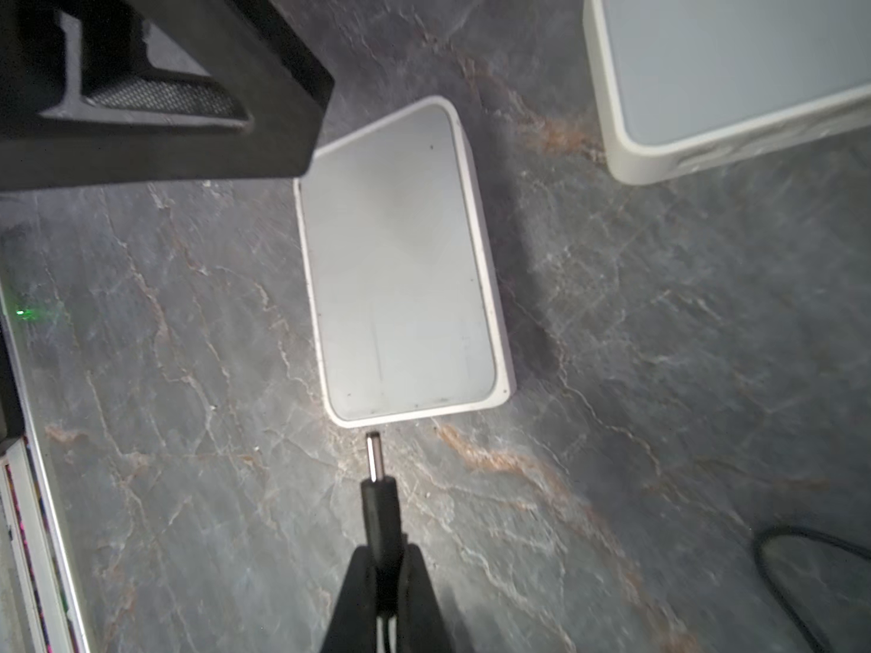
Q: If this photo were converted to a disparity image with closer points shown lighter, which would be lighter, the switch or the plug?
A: The plug
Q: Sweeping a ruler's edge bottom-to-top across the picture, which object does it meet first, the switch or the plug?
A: The plug
